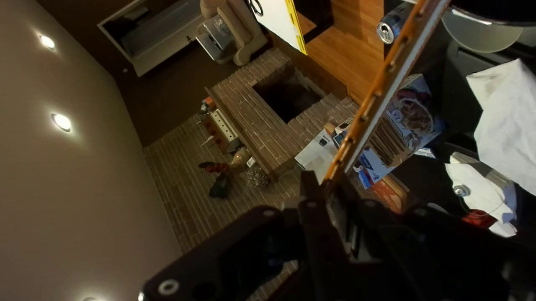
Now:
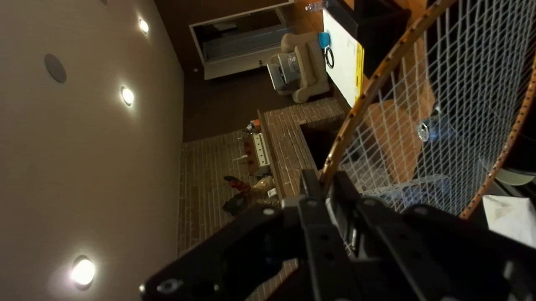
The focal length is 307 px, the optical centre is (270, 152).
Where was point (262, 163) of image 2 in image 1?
[230, 137]
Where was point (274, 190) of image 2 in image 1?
[251, 159]
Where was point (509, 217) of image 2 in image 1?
[502, 87]
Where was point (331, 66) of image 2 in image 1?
[260, 13]
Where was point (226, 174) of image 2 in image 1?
[200, 162]
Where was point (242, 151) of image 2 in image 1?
[206, 134]
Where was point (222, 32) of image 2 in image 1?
[137, 21]
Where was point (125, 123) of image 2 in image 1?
[72, 150]
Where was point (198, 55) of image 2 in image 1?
[121, 54]
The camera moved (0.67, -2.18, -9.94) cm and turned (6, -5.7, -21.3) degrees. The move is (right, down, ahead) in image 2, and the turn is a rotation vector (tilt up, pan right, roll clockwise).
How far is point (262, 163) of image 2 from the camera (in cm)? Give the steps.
Same point in image 1: (230, 137)
Lens distortion: small
Without the rotation = (230, 137) rotated by (-6, 5.7, 21.3) degrees = (262, 161)
Disparity in y = 161 - 163 = -2 px, too small to triangulate
Depth by eye ≈ 389.6 cm
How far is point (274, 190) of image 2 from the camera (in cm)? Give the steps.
Same point in image 1: (251, 159)
Lens distortion: small
Without the rotation = (251, 159) rotated by (-6, 5.7, 21.3) degrees = (274, 189)
Disparity in y = 189 - 190 = -1 px, too small to triangulate
Depth by eye ≈ 357.3 cm
